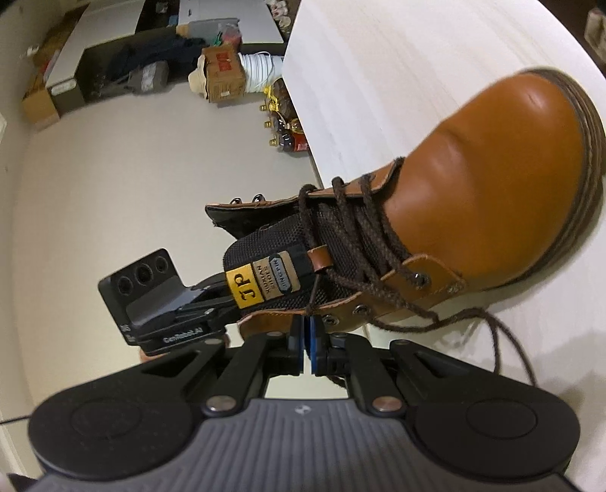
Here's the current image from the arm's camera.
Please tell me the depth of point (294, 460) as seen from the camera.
1.7in
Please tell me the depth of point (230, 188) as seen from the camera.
67.6in
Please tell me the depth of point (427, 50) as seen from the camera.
6.5in
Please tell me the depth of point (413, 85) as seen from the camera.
7.7in
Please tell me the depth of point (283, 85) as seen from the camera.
64.0in
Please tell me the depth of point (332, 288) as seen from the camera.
7.3in
